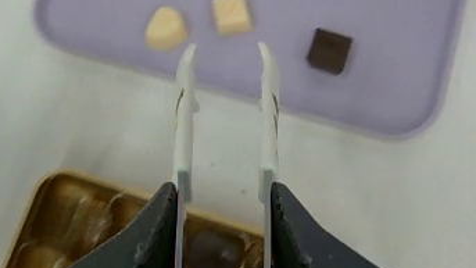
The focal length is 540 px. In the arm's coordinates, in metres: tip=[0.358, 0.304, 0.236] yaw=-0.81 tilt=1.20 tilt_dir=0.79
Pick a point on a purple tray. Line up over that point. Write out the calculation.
Purple tray: at (398, 10)
Where the gripper would land: (252, 259)
Gap right in the picture ~ 0.112 m
Gap up in the picture ~ 0.180 m
Picture right, in the arm's axes = (cos(yaw), sin(yaw)) = (cos(-0.81), sin(-0.81)) = (0.689, -0.724)
Picture up, in the arm's axes = (-sin(yaw), cos(yaw)) = (0.724, 0.689)
Move = gap right * picture right + gap up * picture up = 0.112 * (0.689, -0.724) + 0.180 * (0.724, 0.689) = (0.207, 0.043) m
Target = tip + move = (0.358, 0.304) + (0.207, 0.043) = (0.565, 0.347) m
Distance to move = sqrt(0.207**2 + 0.043**2) = 0.211 m
Lined up before the move (within 0.02 m)? 0.211 >= 0.02, so no
